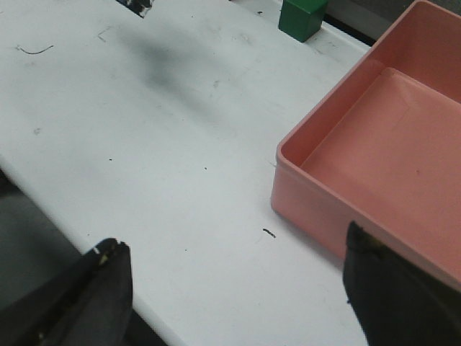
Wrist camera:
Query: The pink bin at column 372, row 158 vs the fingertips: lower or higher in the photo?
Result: higher
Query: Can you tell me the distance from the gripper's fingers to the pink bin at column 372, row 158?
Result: 0.352 metres
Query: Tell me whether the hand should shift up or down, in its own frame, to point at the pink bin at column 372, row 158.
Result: down
